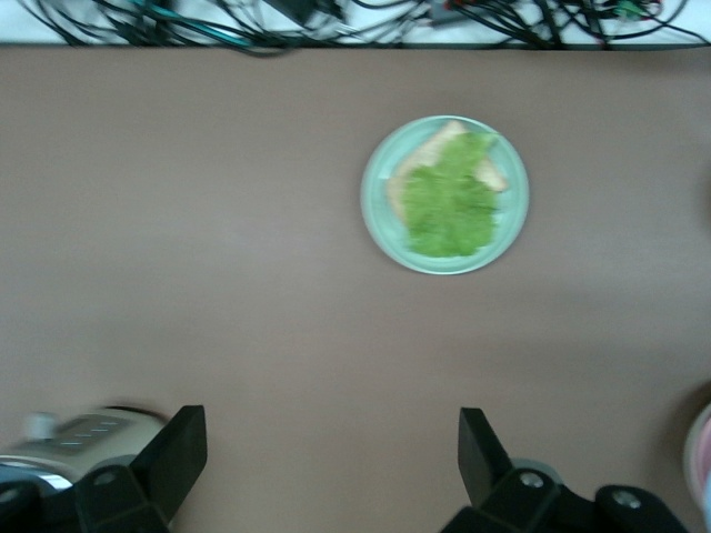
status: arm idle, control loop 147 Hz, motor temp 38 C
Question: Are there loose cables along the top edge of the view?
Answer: Yes, a tangle of mostly black cables runs along the top.

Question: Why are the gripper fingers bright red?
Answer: They aren't red, they're black.

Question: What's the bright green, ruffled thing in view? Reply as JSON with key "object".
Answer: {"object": "lettuce"}

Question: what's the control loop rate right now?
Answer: 147 Hz

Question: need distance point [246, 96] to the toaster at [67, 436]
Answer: 19.1 inches

